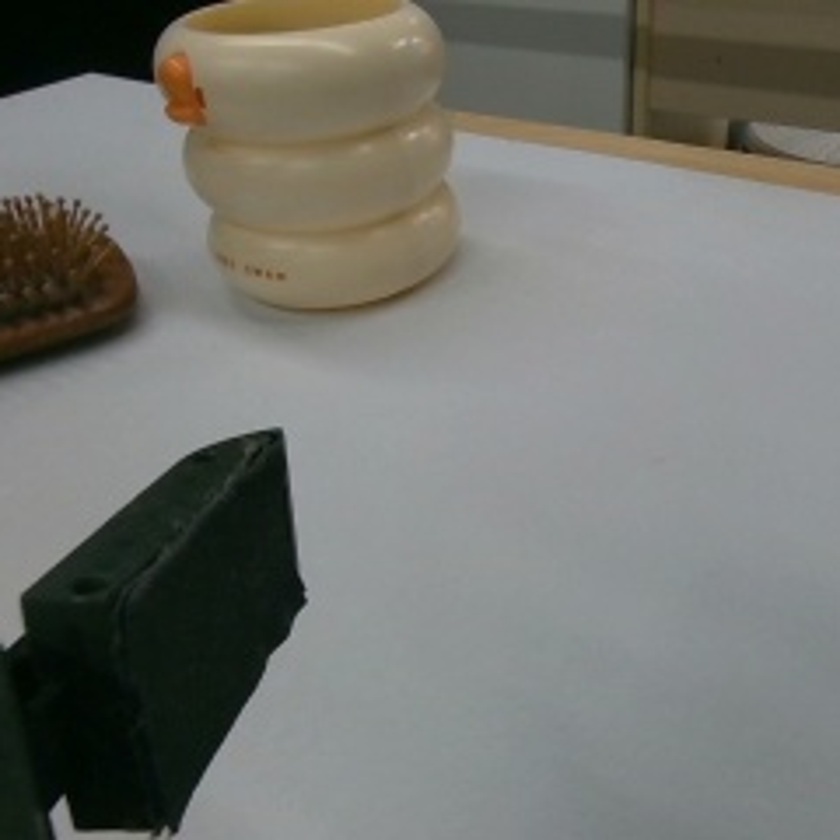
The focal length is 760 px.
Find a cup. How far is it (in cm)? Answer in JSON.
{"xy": [299, 78], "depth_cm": 24.0}
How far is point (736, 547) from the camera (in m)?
0.195
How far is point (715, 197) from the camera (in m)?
0.375
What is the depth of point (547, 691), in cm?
16.5
